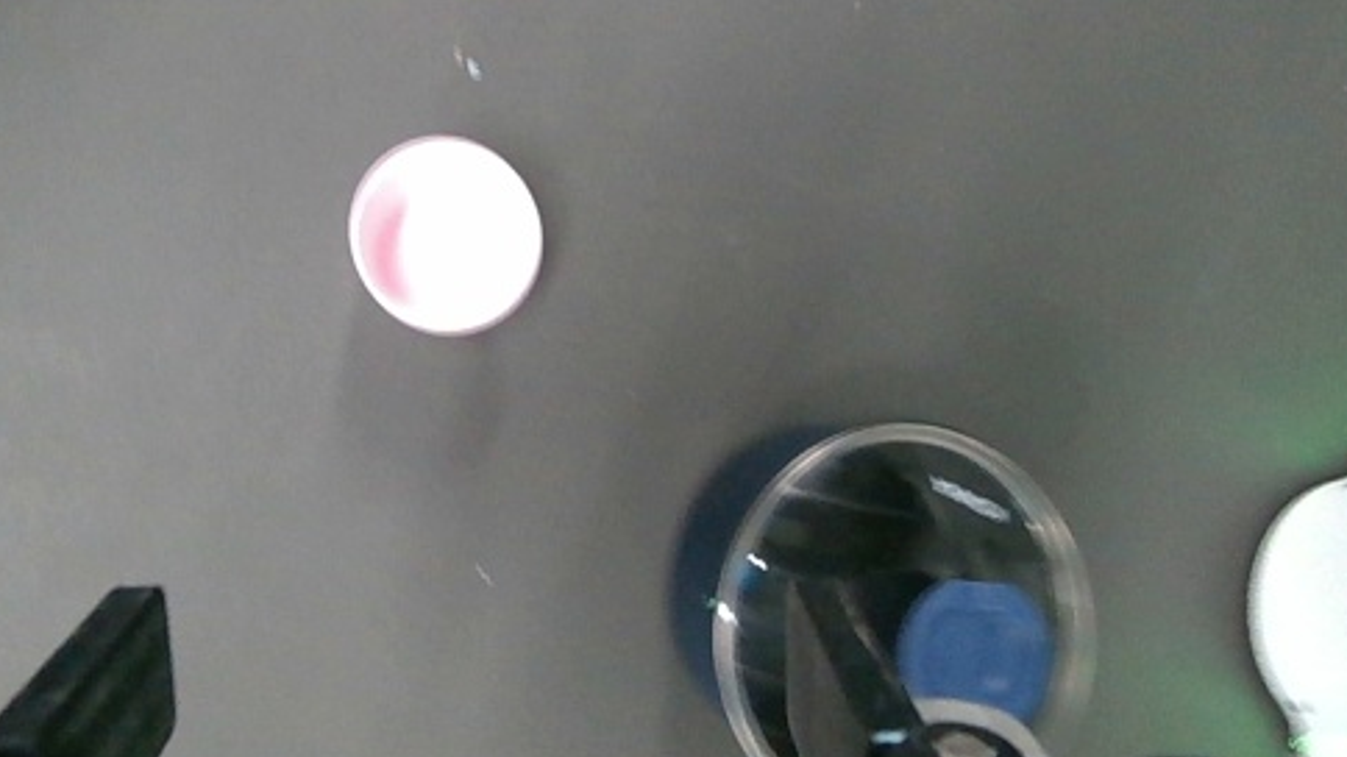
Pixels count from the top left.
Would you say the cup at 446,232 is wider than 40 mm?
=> yes
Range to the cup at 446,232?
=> The camera is 0.442 m from the cup at 446,232.
